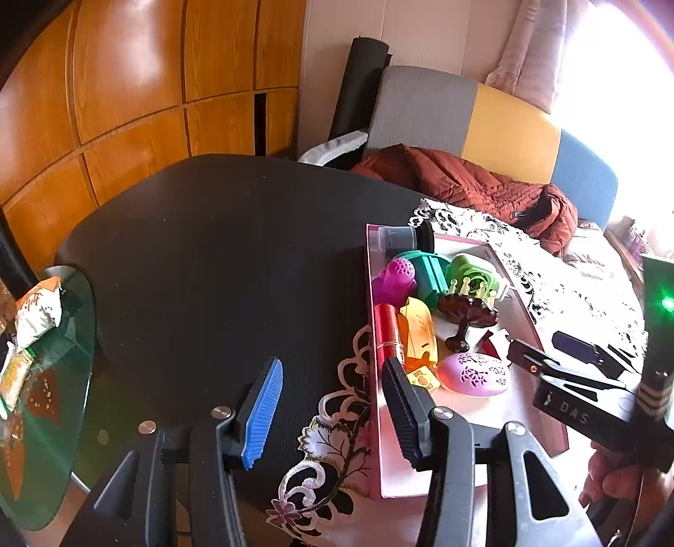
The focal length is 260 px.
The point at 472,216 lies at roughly 41.2 centimeters from the camera.
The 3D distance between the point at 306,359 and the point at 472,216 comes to 39.6 centimeters.
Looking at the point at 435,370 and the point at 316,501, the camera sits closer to the point at 316,501.
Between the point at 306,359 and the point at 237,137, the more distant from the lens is the point at 237,137.
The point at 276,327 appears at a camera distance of 24.4 centimeters.
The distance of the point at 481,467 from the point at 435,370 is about 9.8 centimeters.
